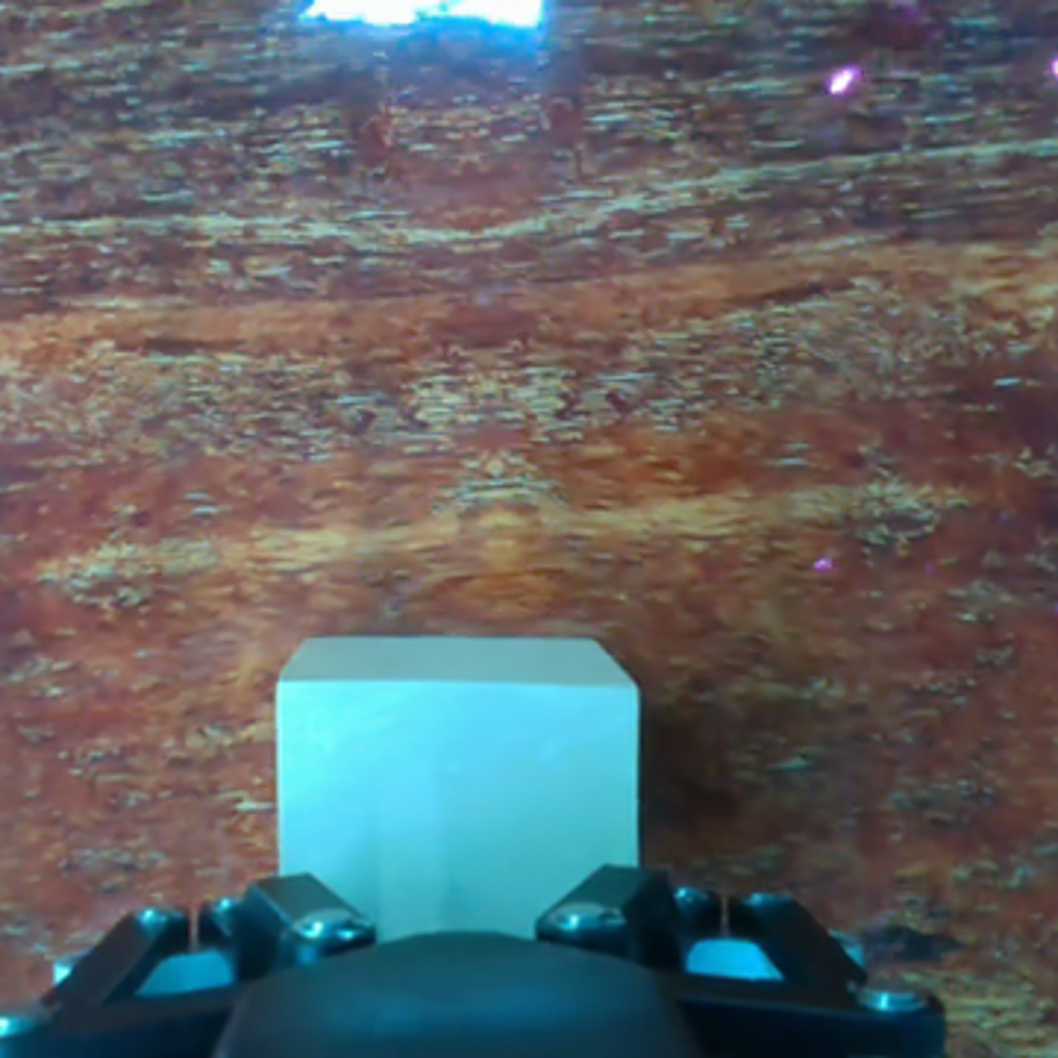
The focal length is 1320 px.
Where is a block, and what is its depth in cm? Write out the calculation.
Position in the image: (456, 739)
Opposite edges: (277, 789), (636, 789)
Size in pixels = 636 - 277 = 359 px
Physical size ≈ 4.8 cm
Depth = focal length · physical size / size in pixels = 1320 · 4.8 / 359 = 17.6 cm
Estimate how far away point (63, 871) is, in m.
0.273
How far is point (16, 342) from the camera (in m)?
0.271
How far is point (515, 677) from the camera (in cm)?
18.4
